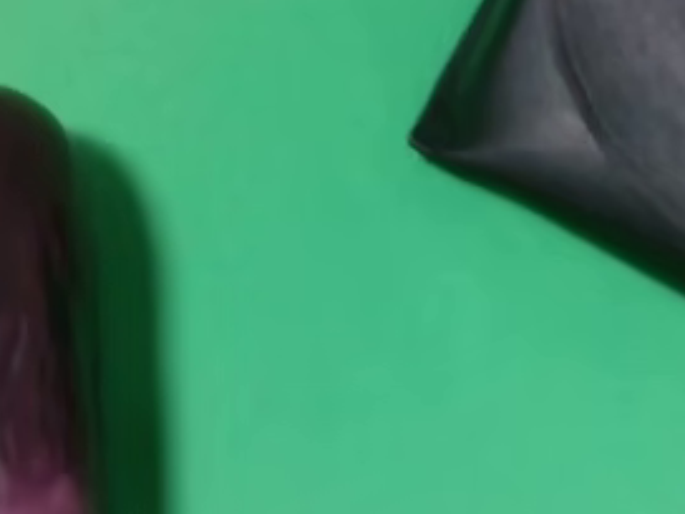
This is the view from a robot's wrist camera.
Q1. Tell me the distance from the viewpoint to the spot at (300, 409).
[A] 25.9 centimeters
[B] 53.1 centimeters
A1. A

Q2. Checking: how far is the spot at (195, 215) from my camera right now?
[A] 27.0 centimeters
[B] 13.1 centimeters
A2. A

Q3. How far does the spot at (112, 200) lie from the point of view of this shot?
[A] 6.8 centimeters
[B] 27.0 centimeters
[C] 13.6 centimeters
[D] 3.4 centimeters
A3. B

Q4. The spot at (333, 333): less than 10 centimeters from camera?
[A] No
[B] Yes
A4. A

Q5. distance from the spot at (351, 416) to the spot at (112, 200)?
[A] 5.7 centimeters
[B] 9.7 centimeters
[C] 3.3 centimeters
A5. A

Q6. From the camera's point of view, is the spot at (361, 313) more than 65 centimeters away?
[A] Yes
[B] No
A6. B

